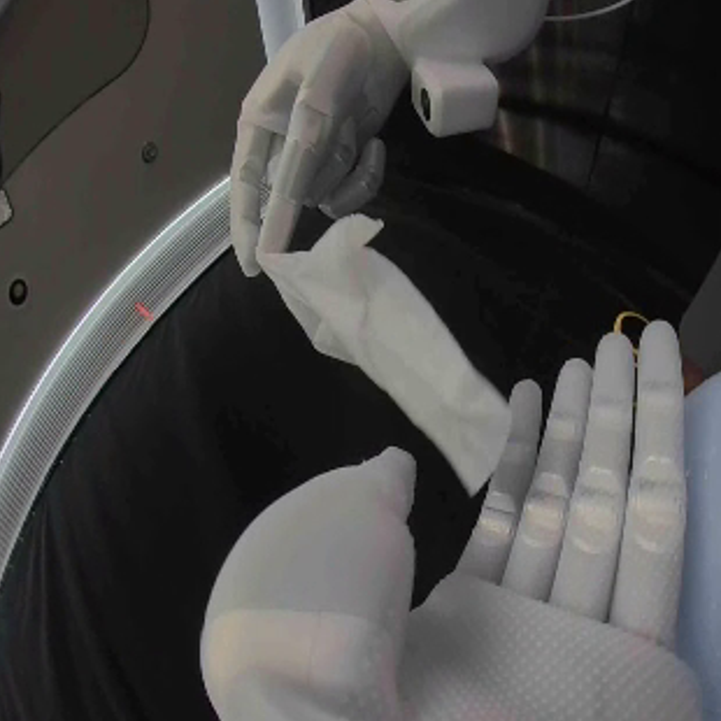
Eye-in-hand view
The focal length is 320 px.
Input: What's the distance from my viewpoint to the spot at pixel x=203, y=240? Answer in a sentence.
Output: The distance from the camera to the spot at pixel x=203, y=240 is 1290 millimetres.
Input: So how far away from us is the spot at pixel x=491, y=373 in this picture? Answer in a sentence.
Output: Along the camera's viewing axis, the spot at pixel x=491, y=373 is 807 millimetres out.
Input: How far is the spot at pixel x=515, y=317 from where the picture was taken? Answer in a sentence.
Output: The distance between the camera and the spot at pixel x=515, y=317 comes out to 890 millimetres.
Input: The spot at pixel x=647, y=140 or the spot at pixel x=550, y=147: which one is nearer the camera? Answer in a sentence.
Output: Comparing how far the spot at pixel x=647, y=140 and the spot at pixel x=550, y=147 are from the camera, the nearer is the spot at pixel x=647, y=140.
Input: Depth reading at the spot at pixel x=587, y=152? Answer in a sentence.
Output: The z-distance from the camera to the spot at pixel x=587, y=152 is 791 millimetres.
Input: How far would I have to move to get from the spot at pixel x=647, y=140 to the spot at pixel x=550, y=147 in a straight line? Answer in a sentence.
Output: The estimated distance from the spot at pixel x=550, y=147 to the spot at pixel x=647, y=140 is 330 millimetres.
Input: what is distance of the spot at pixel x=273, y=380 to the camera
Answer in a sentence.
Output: The distance between the camera and the spot at pixel x=273, y=380 comes out to 958 millimetres.
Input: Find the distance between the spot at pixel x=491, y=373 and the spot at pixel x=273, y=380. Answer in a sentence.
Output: Taking depth into account, the spot at pixel x=491, y=373 and the spot at pixel x=273, y=380 are 640 millimetres apart.
